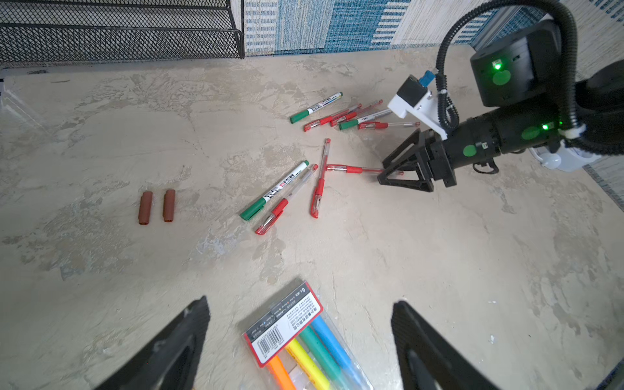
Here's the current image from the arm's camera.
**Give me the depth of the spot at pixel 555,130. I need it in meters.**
0.243 meters

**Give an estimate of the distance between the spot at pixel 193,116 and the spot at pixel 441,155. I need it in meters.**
0.392 meters

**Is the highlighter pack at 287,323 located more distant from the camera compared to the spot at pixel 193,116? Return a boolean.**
false

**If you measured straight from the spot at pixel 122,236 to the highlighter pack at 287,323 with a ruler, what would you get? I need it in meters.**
0.233 meters

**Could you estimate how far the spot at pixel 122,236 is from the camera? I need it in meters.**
0.281 meters

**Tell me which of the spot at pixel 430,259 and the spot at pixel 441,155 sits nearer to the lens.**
the spot at pixel 441,155

